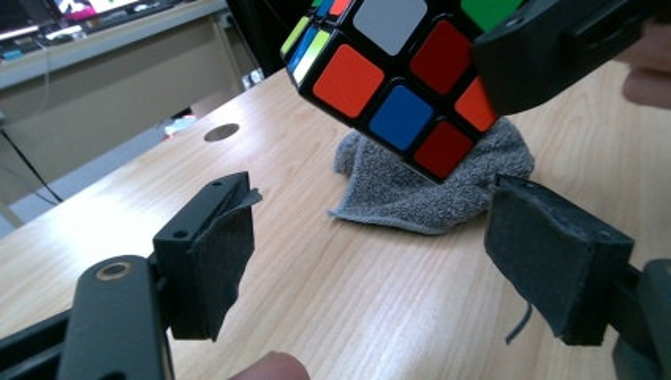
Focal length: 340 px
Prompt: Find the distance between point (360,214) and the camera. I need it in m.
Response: From the lens, point (360,214) is about 0.257 m away.

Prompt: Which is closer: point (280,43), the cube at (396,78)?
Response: Of point (280,43) and the cube at (396,78), the shallower in depth is the cube at (396,78).

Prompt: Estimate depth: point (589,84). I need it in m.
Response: The distance from the camera to point (589,84) is 0.351 m.

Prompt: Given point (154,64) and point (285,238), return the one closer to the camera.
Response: Comparing how far point (154,64) and point (285,238) are from the camera, the nearer is point (285,238).

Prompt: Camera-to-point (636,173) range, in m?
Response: The range from the camera to point (636,173) is 0.238 m.

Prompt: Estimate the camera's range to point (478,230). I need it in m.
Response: The distance from the camera to point (478,230) is 0.228 m.

